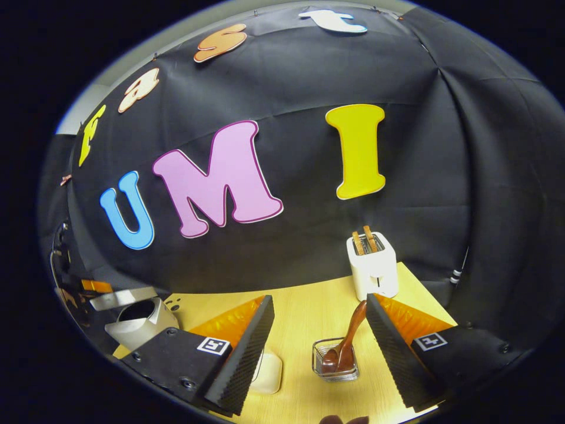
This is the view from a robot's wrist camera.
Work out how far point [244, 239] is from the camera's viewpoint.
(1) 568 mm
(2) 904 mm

1

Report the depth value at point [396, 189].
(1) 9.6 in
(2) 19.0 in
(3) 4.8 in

2

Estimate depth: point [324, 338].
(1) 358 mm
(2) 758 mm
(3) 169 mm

1

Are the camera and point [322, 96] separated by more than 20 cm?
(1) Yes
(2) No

1

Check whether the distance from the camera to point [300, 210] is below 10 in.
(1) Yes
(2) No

2

